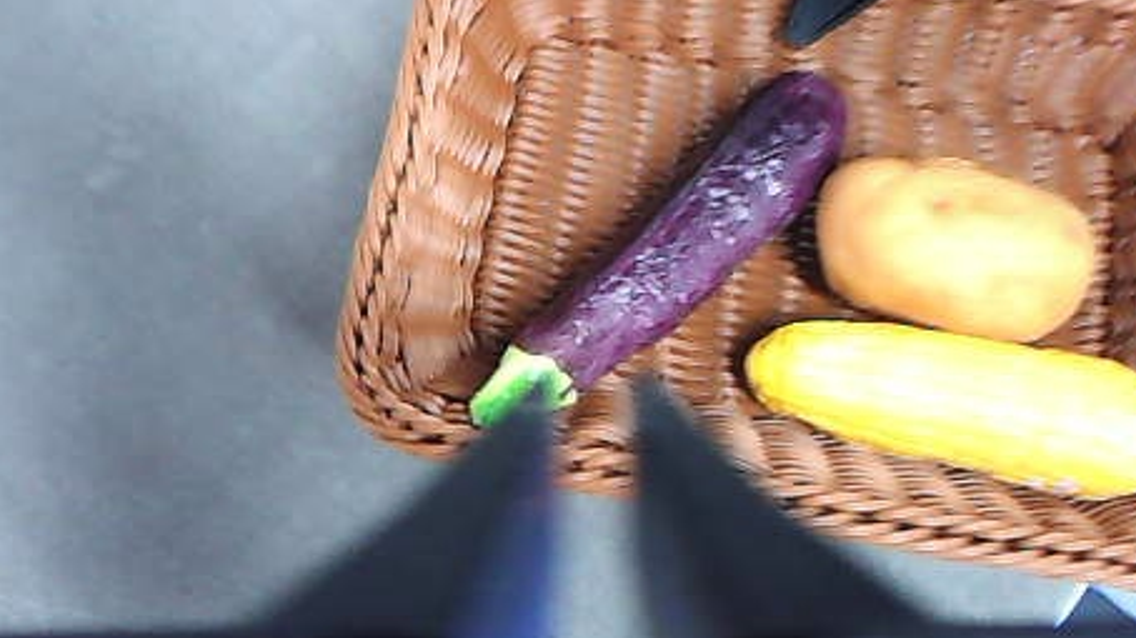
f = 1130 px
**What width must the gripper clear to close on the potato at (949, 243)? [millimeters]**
It's about 62 millimeters across.

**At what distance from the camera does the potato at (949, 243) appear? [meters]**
It's about 0.389 meters away.

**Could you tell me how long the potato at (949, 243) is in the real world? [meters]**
Maybe 0.094 meters.

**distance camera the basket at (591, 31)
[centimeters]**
Its depth is about 50.8 centimeters.

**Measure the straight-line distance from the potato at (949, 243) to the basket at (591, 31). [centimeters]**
They're about 19.2 centimeters apart.

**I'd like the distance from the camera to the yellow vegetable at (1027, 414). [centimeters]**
It's about 36.7 centimeters away.

